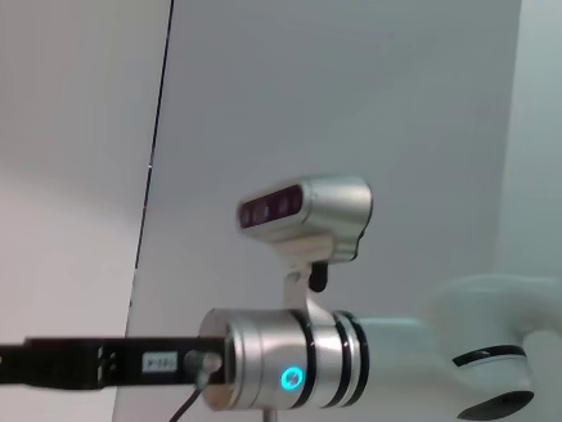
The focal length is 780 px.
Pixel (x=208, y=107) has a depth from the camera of 35.9 inches.
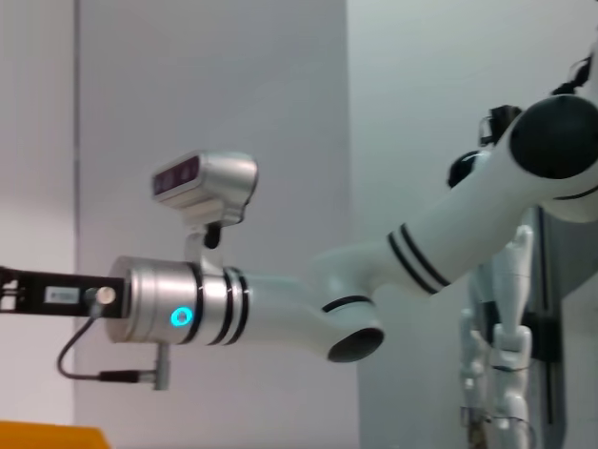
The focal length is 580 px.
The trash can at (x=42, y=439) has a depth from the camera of 18.4 inches.
